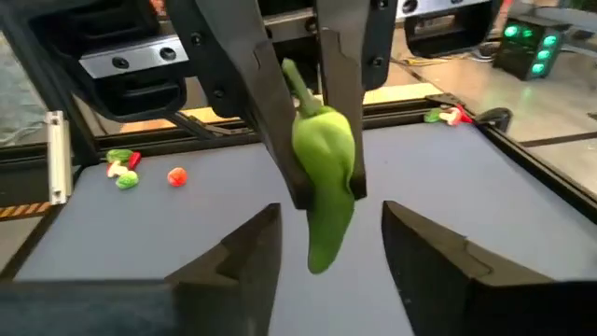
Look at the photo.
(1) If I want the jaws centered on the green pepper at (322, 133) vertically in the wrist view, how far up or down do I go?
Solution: up by 1.4 inches
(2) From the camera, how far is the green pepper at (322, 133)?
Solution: 3.1 inches
